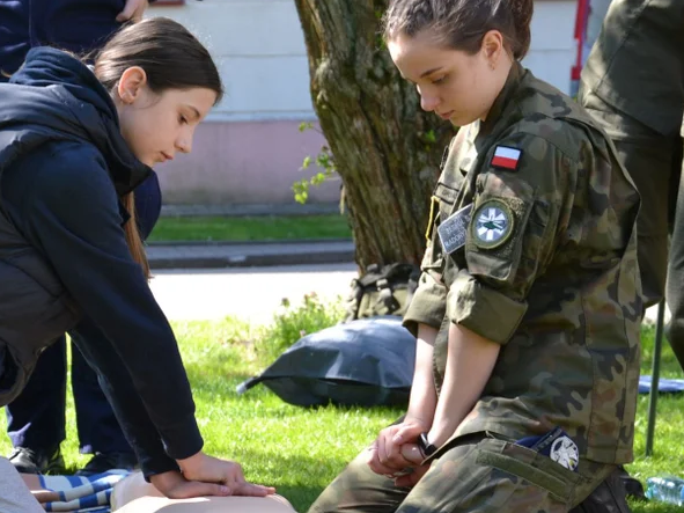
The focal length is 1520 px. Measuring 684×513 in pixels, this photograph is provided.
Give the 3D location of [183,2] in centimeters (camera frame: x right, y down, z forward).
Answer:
(-156, -249, 1487)

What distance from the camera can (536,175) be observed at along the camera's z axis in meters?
3.25

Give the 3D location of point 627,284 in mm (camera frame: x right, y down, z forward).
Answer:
(631, 62, 3410)

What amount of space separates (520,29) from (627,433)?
92cm

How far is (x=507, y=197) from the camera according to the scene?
3242 millimetres

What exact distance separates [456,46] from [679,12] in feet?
3.44

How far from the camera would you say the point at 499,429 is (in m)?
3.28

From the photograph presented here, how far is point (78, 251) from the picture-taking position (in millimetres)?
3072

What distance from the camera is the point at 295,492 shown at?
4.59 metres

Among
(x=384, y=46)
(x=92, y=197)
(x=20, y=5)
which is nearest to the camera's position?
(x=92, y=197)

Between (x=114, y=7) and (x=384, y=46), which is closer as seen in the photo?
(x=114, y=7)

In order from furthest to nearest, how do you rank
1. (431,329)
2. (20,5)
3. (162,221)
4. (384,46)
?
1. (162,221)
2. (384,46)
3. (20,5)
4. (431,329)

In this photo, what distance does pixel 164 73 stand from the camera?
3.25 meters

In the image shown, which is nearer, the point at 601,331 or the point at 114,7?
the point at 601,331

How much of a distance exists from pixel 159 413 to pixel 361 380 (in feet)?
9.22

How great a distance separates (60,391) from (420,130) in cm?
264

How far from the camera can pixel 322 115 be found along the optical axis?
6.98 metres

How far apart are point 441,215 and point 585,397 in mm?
596

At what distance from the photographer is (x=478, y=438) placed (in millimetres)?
3313

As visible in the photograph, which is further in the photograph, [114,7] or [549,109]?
[114,7]

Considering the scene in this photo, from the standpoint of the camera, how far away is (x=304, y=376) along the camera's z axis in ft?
20.0

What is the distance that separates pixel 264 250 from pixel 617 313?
30.0 ft

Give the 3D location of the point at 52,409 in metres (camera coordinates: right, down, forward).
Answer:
(-0.92, 0.48, 4.74)
